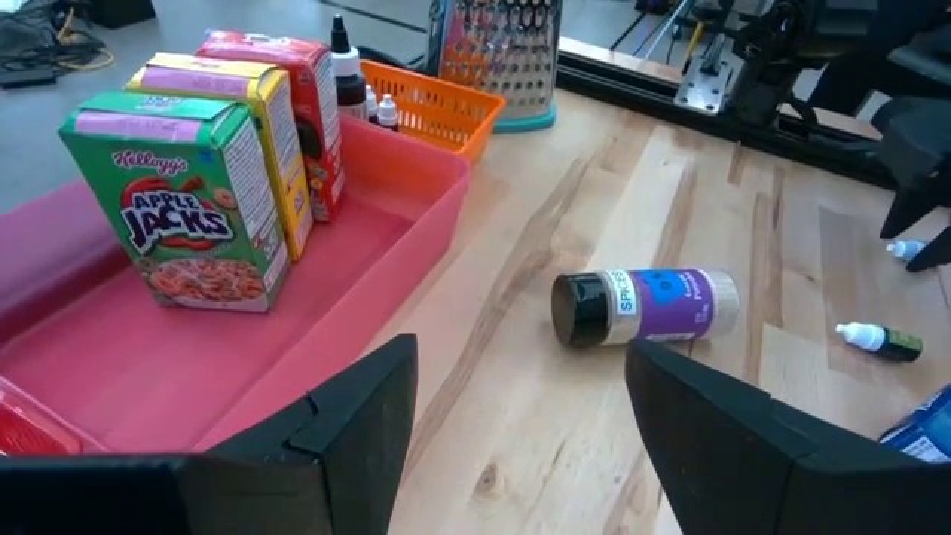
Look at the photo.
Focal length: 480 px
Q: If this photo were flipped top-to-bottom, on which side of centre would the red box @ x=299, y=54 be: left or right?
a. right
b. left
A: b.
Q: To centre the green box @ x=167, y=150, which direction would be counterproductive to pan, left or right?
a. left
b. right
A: b.
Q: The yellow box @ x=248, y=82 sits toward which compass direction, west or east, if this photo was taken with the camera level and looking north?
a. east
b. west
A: b.
